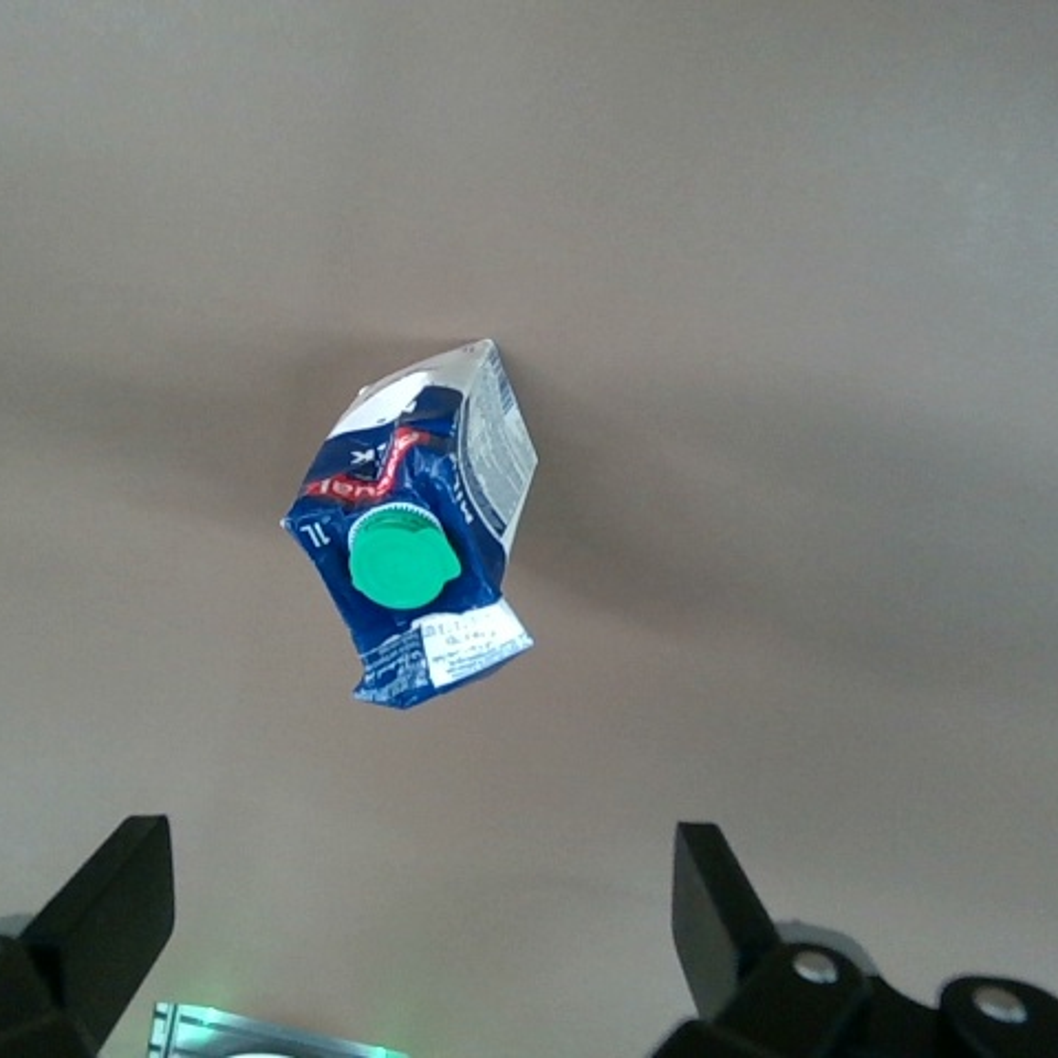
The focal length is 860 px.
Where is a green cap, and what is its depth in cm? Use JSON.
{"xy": [402, 552], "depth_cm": 26.2}
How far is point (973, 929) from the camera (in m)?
0.566
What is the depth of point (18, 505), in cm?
47.4
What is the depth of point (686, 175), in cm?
39.3
